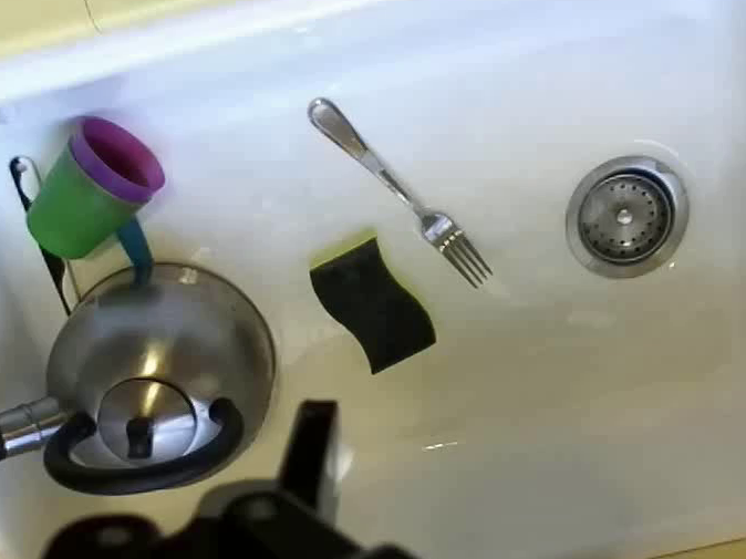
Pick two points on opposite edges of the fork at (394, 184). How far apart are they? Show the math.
Actual size ≈ 21.9 cm
Endpoints: (311, 101), (487, 278)
Size in the image = √((487 - 311)² + (278 - 101)²) = 250 px
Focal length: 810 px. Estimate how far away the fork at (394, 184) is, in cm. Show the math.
Depth = focal length × actual size / size in the image = 810 × 21.9 / 250 = 71.0 cm
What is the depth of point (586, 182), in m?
0.718
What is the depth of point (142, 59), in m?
0.526
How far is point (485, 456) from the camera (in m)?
0.804
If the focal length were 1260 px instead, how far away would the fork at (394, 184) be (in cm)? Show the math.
Depth = focal length × actual size / size in the image = 1260 × 21.9 / 250 = 110.4 cm
